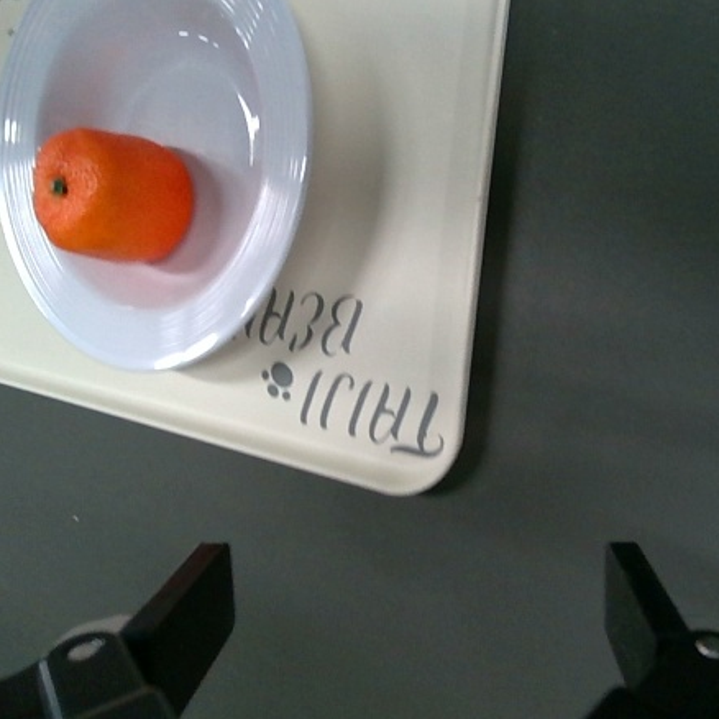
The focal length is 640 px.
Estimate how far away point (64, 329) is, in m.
0.36
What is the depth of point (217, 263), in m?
0.34
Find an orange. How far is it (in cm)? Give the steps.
Location: (112, 191)
Edge pixels: (102, 256), (123, 134)
Span in the image = √((123 − 102)² + (256 − 134)²) = 124 px
Real span ≈ 6.0 cm
Distance from the camera = focal length × real span / span in the image = 640 × 6.0 / 124 = 31.0 cm
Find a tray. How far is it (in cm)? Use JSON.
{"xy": [342, 383], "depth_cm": 31.0}
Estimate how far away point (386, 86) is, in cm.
29.0
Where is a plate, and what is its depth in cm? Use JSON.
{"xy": [168, 43], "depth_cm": 34.6}
